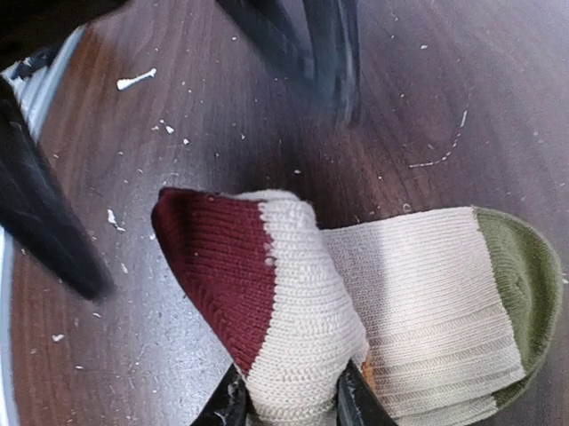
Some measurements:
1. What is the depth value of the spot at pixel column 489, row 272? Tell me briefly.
I'd say 10.5 cm.
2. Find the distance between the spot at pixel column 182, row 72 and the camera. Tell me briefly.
I'd estimate 16.5 cm.
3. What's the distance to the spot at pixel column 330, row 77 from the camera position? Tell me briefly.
Somewhere near 8.2 cm.
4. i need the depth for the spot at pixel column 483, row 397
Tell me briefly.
That's 8.4 cm.
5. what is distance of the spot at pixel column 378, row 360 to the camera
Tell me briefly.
9.5 cm.
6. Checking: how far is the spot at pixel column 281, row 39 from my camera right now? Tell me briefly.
Roughly 8.6 cm from the viewpoint.
